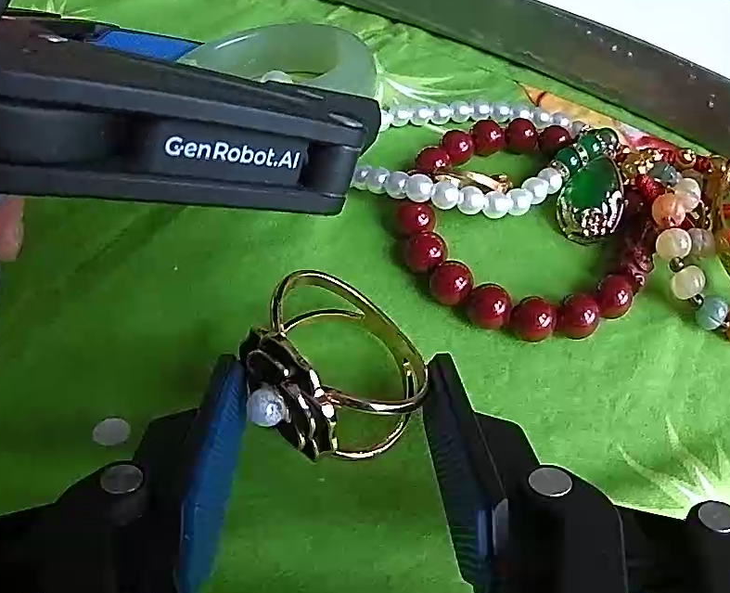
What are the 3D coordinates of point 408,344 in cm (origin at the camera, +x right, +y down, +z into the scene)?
(1.1, 1.2, 13.8)

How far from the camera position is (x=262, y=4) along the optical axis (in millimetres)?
254

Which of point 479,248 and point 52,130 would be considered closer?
point 52,130

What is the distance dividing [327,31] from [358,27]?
0.047 meters

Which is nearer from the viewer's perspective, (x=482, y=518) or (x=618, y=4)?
(x=482, y=518)

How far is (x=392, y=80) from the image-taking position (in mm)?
208

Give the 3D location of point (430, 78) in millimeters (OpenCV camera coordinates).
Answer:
(26, -84, 209)

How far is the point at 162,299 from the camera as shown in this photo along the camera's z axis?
15.6 cm

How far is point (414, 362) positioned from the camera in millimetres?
135

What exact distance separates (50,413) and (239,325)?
59mm

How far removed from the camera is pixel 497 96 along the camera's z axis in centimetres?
20.1

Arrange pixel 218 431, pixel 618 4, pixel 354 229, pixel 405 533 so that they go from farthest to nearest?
1. pixel 618 4
2. pixel 354 229
3. pixel 405 533
4. pixel 218 431

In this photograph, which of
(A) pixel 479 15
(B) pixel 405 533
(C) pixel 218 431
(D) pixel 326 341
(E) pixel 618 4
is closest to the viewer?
(C) pixel 218 431

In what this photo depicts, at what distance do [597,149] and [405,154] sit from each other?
0.063 metres

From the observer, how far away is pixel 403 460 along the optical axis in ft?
0.418

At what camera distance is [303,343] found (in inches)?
5.76

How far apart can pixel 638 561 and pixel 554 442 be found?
0.197 feet

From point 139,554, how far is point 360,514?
63 millimetres

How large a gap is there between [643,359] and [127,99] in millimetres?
133

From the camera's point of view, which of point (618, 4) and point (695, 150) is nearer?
point (695, 150)

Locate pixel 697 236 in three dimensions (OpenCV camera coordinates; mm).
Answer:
(95, -15, 143)

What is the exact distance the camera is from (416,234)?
0.511ft

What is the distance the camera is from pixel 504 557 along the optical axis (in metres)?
0.070
